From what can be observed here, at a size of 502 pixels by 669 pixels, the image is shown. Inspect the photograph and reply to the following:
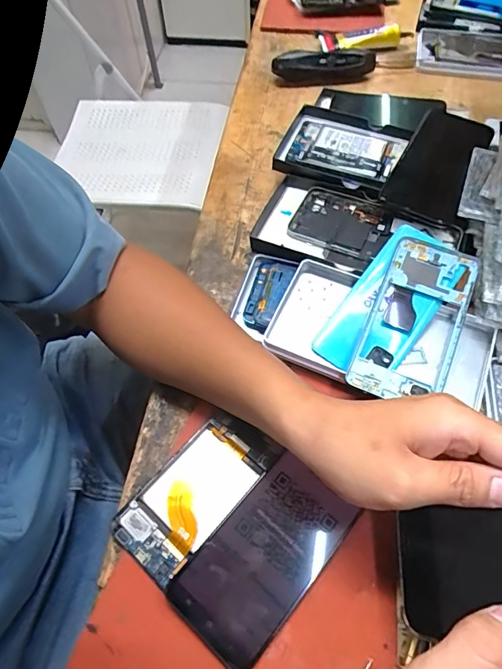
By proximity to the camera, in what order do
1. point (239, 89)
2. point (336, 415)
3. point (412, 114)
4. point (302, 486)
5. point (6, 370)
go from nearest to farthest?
point (336, 415)
point (302, 486)
point (6, 370)
point (412, 114)
point (239, 89)

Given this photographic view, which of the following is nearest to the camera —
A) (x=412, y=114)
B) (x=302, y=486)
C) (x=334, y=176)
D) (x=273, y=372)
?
(x=273, y=372)

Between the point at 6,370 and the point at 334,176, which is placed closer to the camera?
the point at 6,370

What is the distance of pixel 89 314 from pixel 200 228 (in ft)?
0.53

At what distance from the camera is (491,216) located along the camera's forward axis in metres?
0.41

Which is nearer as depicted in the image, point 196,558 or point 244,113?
point 196,558

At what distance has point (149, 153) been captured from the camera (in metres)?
0.96

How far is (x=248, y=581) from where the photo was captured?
0.971ft

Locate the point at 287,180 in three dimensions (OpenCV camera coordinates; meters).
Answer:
(0.040, -0.169, 0.482)

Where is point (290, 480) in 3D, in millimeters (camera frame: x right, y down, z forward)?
(29, 109, 327)

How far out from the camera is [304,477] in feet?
1.07

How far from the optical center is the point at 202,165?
92.7cm

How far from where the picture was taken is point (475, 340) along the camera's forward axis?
38.5cm

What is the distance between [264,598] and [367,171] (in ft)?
1.33

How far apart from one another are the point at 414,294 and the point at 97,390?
34.4cm

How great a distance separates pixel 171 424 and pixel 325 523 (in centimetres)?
14.4

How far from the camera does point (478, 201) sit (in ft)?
1.36

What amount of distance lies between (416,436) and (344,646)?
0.16 m

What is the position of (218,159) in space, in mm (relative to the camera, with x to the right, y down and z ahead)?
(-39, -214, 536)

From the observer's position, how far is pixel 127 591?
0.987 feet

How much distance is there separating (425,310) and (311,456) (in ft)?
0.65

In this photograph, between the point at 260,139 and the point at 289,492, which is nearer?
the point at 289,492

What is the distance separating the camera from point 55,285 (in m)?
0.34
